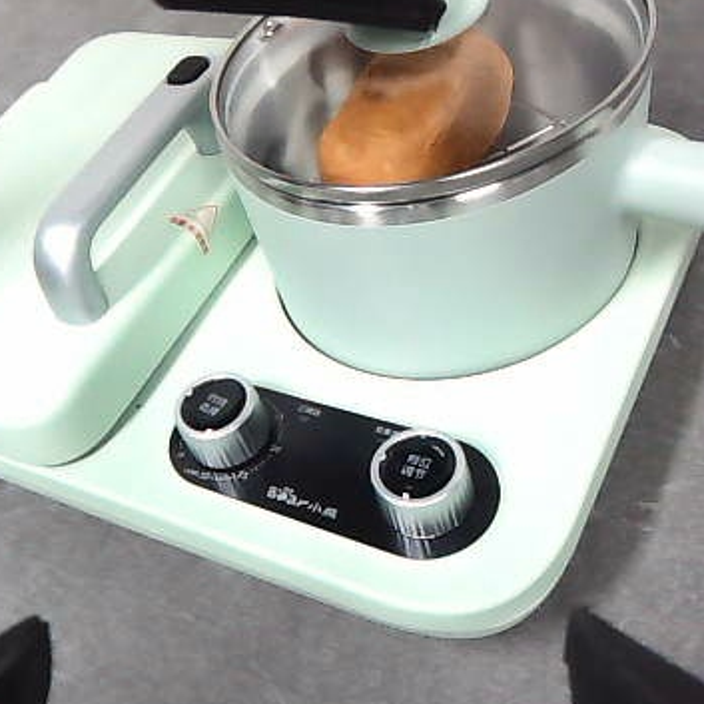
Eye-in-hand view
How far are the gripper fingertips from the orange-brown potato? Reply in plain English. I'd put it at 24.1 cm.
